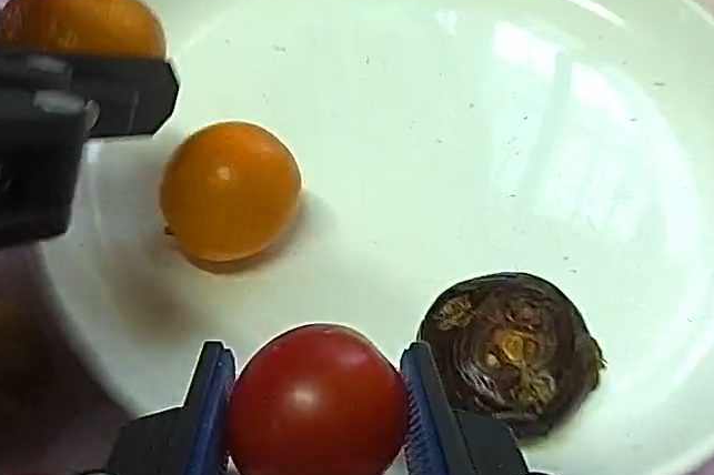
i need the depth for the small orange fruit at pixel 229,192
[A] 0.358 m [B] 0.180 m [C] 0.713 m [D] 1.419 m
[B]
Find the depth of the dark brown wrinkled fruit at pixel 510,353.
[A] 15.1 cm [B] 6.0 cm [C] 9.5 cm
[A]
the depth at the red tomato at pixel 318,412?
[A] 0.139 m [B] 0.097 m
[B]
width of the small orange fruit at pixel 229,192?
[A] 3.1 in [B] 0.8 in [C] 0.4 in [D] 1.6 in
[D]
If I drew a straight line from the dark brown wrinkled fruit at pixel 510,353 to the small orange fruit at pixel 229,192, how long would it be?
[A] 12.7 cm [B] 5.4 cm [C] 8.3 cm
[C]
